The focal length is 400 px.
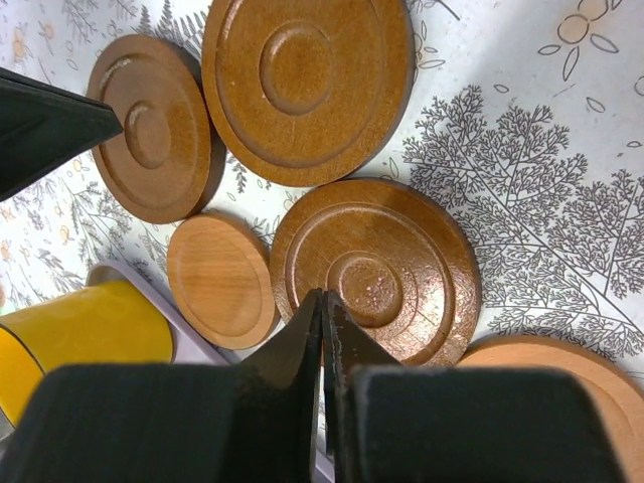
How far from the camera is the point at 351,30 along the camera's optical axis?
0.164m

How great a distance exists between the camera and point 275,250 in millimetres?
213

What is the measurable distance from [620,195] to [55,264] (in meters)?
0.403

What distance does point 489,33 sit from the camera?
5.88 inches

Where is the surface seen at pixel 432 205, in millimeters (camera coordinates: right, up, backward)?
(46, 17, -170)

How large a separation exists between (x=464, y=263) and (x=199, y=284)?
0.166 metres

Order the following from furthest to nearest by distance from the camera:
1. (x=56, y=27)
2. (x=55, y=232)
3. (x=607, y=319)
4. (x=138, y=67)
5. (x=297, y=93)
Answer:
(x=55, y=232)
(x=56, y=27)
(x=138, y=67)
(x=297, y=93)
(x=607, y=319)

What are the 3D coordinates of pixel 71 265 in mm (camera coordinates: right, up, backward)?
(-216, -16, -333)

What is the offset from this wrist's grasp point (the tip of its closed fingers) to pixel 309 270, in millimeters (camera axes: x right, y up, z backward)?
(-8, 6, -58)

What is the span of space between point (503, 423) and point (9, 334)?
0.903 ft

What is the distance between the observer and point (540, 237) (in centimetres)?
16.1

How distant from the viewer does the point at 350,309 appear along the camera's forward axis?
20.2cm

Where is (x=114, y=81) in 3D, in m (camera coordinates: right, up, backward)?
(-0.128, 0.100, -0.236)

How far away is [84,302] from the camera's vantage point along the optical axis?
0.831ft

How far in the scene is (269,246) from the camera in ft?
0.747

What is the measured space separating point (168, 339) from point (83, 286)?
114 mm

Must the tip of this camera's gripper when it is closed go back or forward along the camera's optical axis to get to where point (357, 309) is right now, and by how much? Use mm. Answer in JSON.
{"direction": "forward", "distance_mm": 51}

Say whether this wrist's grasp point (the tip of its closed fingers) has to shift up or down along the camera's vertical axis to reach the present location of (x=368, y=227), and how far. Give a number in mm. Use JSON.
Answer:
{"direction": "up", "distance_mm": 27}

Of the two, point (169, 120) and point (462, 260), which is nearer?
point (462, 260)

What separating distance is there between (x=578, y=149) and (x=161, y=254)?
0.249 m

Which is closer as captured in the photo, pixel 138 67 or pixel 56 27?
pixel 138 67

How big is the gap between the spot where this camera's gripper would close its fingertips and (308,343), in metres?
0.060

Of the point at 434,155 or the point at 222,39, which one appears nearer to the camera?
the point at 434,155

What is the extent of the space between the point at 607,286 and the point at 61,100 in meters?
0.260

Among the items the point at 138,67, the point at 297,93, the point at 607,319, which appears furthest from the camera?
the point at 138,67

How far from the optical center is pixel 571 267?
15.8cm

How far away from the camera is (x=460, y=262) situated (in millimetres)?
168
